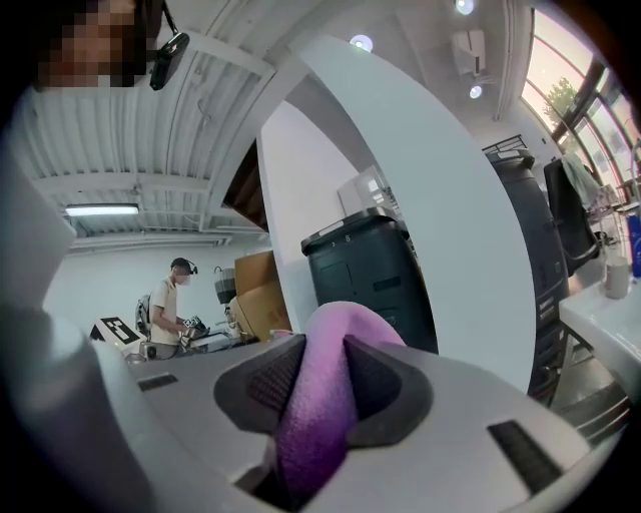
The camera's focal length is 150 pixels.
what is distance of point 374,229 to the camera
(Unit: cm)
63 cm
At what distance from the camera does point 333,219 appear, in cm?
155 cm
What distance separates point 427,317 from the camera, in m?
0.55 m
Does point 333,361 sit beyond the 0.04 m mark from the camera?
Yep
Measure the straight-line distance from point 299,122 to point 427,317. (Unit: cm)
284 cm
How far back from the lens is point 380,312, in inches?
24 in
